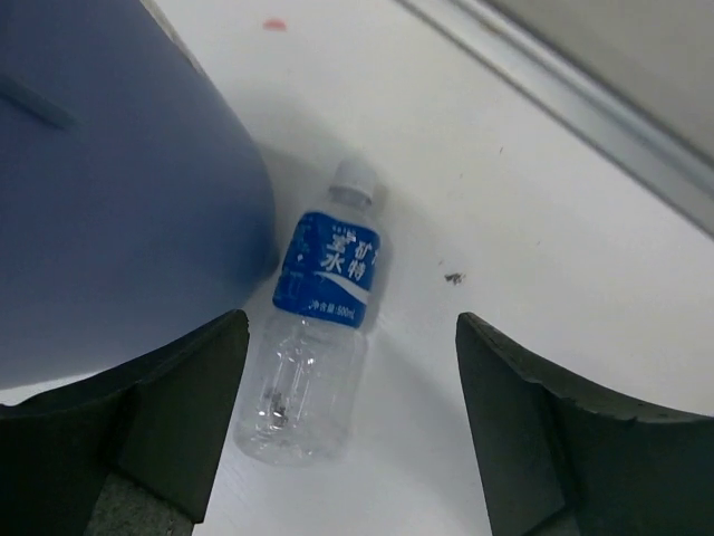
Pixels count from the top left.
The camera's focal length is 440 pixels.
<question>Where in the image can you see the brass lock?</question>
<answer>The camera can't see the brass lock from here.</answer>
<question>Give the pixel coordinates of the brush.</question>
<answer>I can't spot any brush.</answer>
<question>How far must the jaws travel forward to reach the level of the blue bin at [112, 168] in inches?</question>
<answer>1.3 inches</answer>
